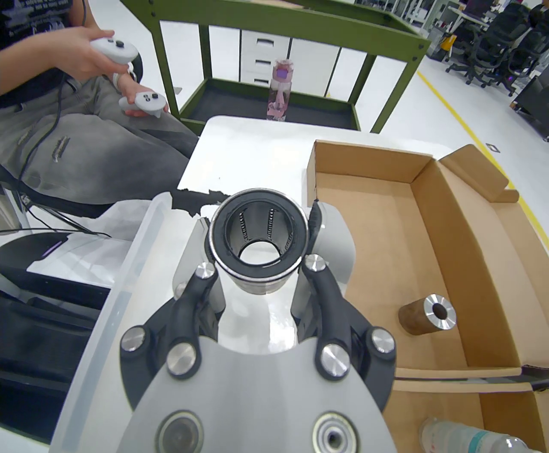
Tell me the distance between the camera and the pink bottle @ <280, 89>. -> 69.9 cm
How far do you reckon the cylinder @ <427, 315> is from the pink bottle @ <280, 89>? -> 74.6 cm
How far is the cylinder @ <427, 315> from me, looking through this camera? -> 21.5 cm
